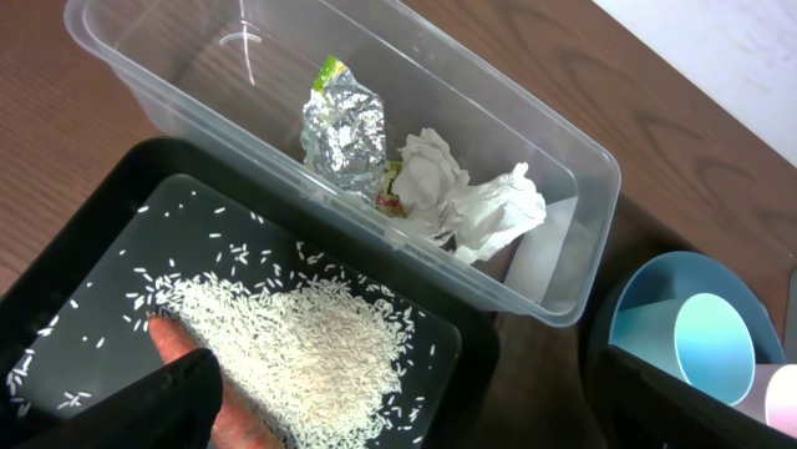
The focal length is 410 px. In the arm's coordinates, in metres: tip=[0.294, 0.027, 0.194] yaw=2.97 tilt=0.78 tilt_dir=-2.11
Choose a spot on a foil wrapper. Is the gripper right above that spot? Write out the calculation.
Foil wrapper: at (344, 107)
Spot straight below the gripper: (301, 344)
Gap right in the picture ≈ 0.014 m
Gap up in the picture ≈ 0.161 m
Picture right, in the arm's axes = (cos(yaw), sin(yaw)) = (cos(2.97), sin(2.97)) = (-0.985, 0.171)
Picture up, in the arm's axes = (-sin(yaw), cos(yaw)) = (-0.171, -0.985)
Move = gap right × picture right + gap up × picture up = 0.014 × (-0.985, 0.171) + 0.161 × (-0.171, -0.985) = (-0.041, -0.156) m
Goal = tip + move = (0.294, 0.027) + (-0.041, -0.156) = (0.253, -0.129) m
Length of the move = √((-0.041)² + (-0.156)²) = 0.161 m
Lined up (within 0.02 m)? 0.161 ≥ 0.02, so no
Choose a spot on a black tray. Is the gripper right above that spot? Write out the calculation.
Black tray: at (169, 175)
Spot straight below the gripper: (301, 344)
Gap right in the picture ≈ -0.095 m
Gap up in the picture ≈ 0.108 m
Picture right, in the arm's axes = (cos(yaw), sin(yaw)) = (cos(2.97), sin(2.97)) = (-0.985, 0.171)
Picture up, in the arm's axes = (-sin(yaw), cos(yaw)) = (-0.171, -0.985)
Move = gap right × picture right + gap up × picture up = -0.095 × (-0.985, 0.171) + 0.108 × (-0.171, -0.985) = (0.075, -0.123) m
Goal = tip + move = (0.294, 0.027) + (0.075, -0.123) = (0.369, -0.096) m
Length of the move = √(0.075² + (-0.123)²) = 0.144 m
Lined up (within 0.02 m)? 0.144 ≥ 0.02, so no
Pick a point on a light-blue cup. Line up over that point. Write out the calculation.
Light-blue cup: at (688, 334)
Spot straight below the gripper: (301, 344)
Gap right in the picture ≈ 0.289 m
Gap up in the picture ≈ 0.007 m
Picture right, in the arm's axes = (cos(yaw), sin(yaw)) = (cos(2.97), sin(2.97)) = (-0.985, 0.171)
Picture up, in the arm's axes = (-sin(yaw), cos(yaw)) = (-0.171, -0.985)
Move = gap right × picture right + gap up × picture up = 0.289 × (-0.985, 0.171) + 0.007 × (-0.171, -0.985) = (-0.286, 0.043) m
Goal = tip + move = (0.294, 0.027) + (-0.286, 0.043) = (0.008, 0.070) m
Length of the move = √((-0.286)² + 0.043²) = 0.289 m
Already lined up (within 0.02 m)? 0.289 ≥ 0.02, so no
